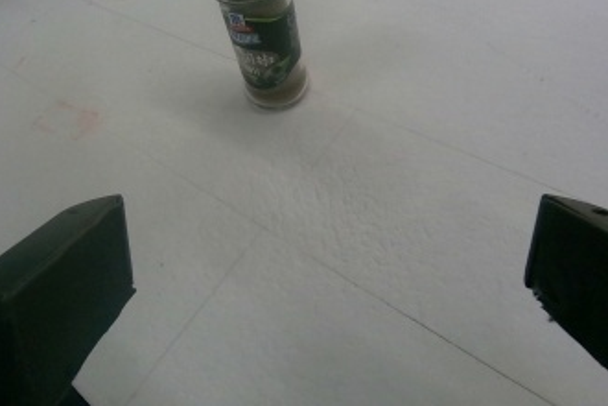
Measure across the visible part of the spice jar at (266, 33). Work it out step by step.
Real size ≈ 3.5 cm
Edge pixels: (231, 38), (296, 29)
Size in pixels = √((296 − 231)² + (38 − 29)²) = 66 px
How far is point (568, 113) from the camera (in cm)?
21.7
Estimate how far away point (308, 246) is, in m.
0.20
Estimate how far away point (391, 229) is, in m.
0.20
